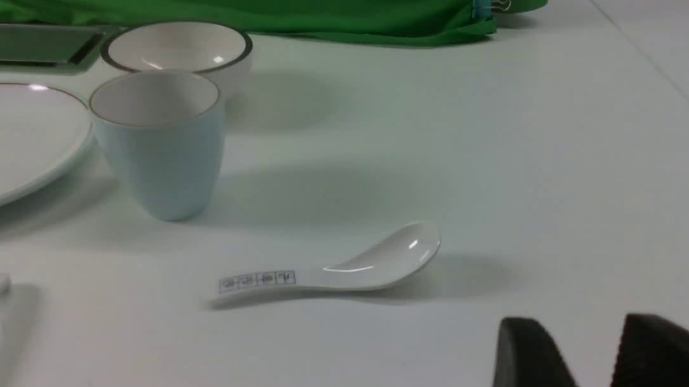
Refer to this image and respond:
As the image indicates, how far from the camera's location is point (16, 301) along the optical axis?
31.7 cm

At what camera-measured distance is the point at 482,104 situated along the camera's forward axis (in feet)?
1.694

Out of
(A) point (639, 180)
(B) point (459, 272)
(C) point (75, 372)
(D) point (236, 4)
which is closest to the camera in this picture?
(C) point (75, 372)

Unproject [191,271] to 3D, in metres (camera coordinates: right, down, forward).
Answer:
(-0.088, 0.045, 0.337)

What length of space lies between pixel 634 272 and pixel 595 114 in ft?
0.688

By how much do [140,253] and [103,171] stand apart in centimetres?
9.9

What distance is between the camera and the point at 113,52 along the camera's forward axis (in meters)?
0.458

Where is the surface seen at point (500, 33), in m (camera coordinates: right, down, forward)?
(0.181, -0.185, 0.666)

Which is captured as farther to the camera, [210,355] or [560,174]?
[560,174]

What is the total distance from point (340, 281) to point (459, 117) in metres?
0.233

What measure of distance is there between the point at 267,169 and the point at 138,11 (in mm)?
310

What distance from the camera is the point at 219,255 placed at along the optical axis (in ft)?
1.143

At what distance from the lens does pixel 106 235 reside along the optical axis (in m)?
0.361

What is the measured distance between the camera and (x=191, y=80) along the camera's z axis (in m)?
0.362

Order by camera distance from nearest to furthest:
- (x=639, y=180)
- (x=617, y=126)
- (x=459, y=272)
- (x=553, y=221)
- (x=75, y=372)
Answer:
(x=75, y=372)
(x=459, y=272)
(x=553, y=221)
(x=639, y=180)
(x=617, y=126)

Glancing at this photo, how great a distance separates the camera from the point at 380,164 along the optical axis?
0.433 meters

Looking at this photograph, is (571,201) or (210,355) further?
(571,201)

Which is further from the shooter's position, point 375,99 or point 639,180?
point 375,99

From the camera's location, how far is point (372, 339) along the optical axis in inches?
11.69

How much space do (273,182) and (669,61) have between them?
46.4cm

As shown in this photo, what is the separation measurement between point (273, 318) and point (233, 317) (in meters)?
0.021

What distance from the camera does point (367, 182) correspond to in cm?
41.3

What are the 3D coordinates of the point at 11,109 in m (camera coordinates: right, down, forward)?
(-0.260, -0.065, 0.467)
